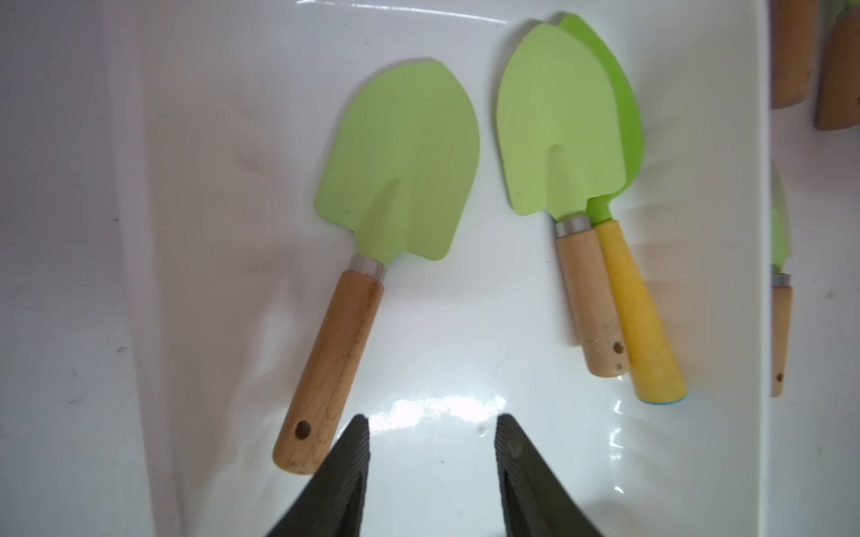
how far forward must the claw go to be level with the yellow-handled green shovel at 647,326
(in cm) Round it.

7 centimetres

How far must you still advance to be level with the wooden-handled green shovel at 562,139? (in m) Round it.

0.13 metres

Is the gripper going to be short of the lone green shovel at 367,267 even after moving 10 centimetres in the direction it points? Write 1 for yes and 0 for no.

0

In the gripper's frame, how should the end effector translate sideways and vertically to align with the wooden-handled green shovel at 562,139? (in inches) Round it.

right by 3 inches, up by 3 inches

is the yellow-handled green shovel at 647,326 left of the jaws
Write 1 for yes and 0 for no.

0

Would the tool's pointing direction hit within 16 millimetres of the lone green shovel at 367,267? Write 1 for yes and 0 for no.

0

